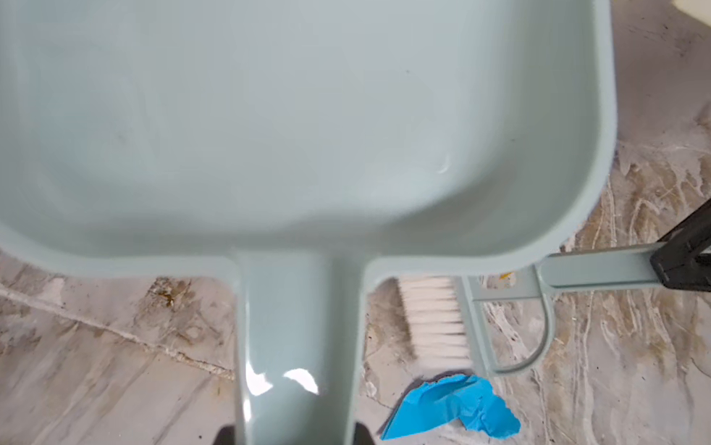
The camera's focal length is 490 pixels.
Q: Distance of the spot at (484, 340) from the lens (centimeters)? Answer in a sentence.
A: The range from the camera to the spot at (484, 340) is 35.8 centimeters.
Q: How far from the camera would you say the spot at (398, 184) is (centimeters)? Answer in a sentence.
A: From the viewpoint of this photo, the spot at (398, 184) is 11.1 centimeters away.
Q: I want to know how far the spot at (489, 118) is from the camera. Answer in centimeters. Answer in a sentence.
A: Looking through the camera, the spot at (489, 118) is about 11.3 centimeters away.
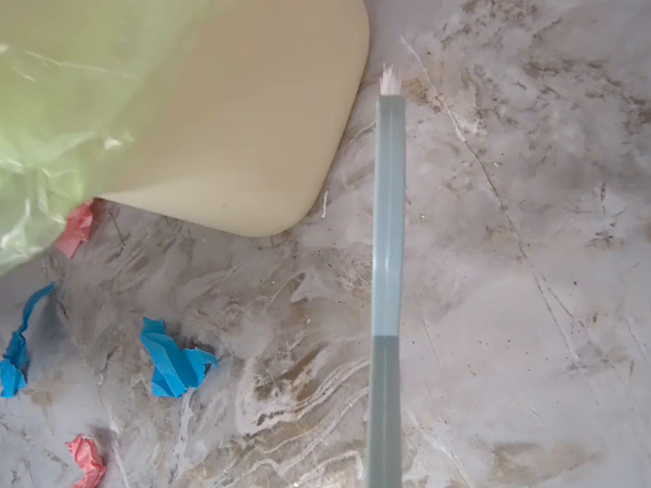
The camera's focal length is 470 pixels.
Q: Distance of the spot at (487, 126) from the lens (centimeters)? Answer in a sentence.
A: The range from the camera to the spot at (487, 126) is 28.8 centimeters.
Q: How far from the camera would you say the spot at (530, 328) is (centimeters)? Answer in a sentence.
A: From the viewpoint of this photo, the spot at (530, 328) is 25.2 centimeters away.
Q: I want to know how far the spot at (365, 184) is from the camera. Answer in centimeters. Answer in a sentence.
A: Looking through the camera, the spot at (365, 184) is about 32.5 centimeters away.
